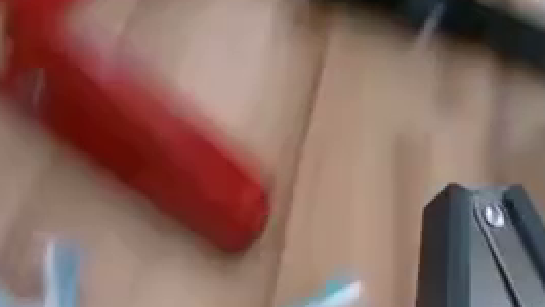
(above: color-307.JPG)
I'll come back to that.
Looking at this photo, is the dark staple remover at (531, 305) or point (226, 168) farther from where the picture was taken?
point (226, 168)

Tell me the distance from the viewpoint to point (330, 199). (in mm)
427 mm

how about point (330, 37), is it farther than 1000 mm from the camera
no

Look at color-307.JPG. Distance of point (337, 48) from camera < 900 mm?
yes

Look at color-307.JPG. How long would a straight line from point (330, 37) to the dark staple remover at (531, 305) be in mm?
443 mm

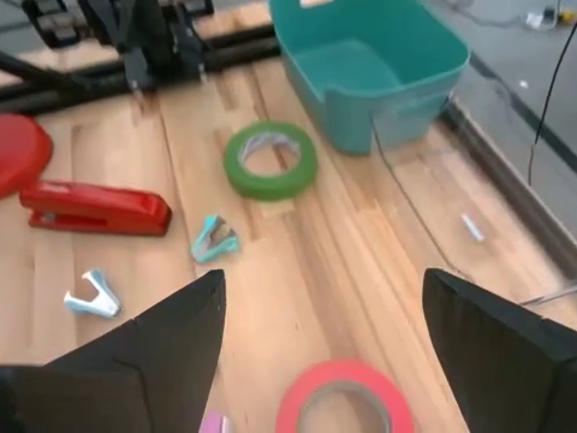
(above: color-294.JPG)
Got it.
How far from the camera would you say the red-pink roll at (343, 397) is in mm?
367 mm

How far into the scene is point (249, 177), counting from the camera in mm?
490 mm

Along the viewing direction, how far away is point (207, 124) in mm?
581 mm

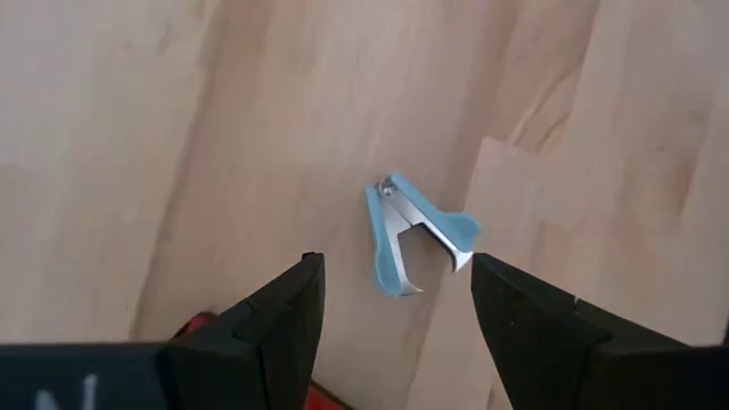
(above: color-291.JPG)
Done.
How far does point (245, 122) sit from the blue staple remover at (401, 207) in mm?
83 mm

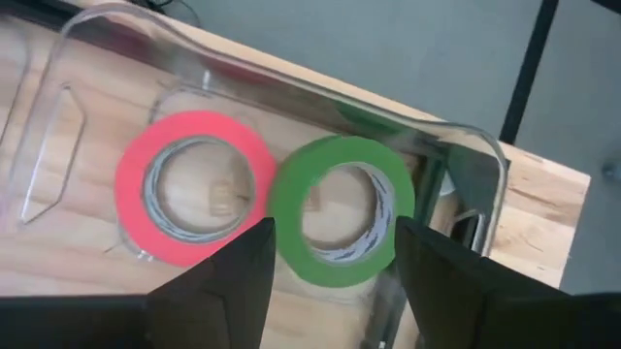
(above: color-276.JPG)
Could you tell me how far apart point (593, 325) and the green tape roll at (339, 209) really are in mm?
240 mm

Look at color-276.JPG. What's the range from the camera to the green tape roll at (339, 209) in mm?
280 mm

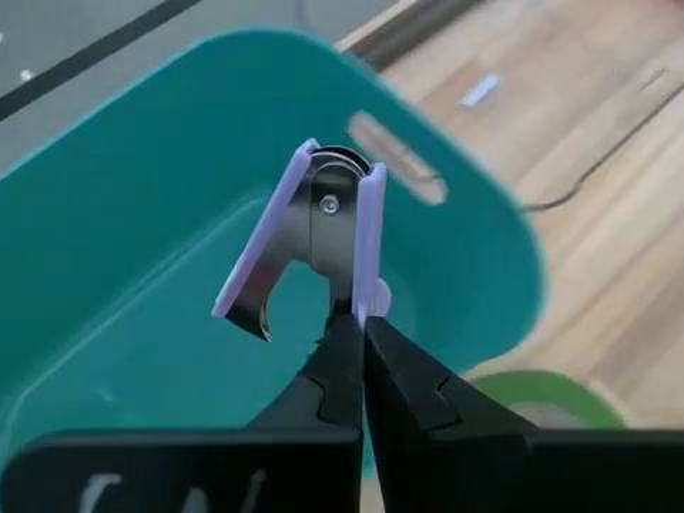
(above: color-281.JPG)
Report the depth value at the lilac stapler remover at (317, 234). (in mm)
103 mm

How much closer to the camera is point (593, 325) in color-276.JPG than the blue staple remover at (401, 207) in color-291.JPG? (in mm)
134 mm

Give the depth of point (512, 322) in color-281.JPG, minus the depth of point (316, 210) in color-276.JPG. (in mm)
-90 mm

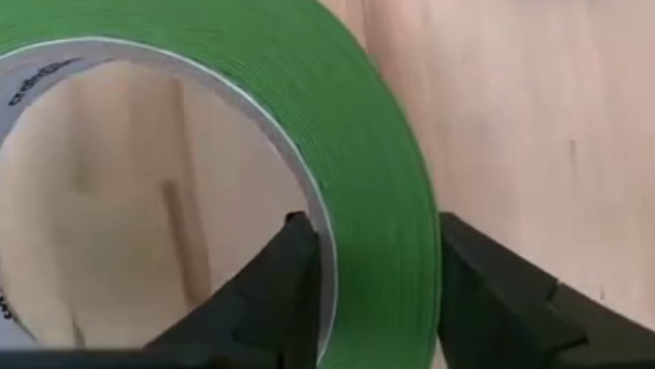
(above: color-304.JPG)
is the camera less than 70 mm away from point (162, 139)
no

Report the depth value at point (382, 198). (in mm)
96 mm

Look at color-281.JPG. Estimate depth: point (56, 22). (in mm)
1381 mm

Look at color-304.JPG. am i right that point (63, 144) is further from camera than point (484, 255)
yes

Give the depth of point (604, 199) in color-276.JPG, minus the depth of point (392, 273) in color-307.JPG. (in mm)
913 mm

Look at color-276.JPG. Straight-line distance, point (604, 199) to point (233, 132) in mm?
1697 mm

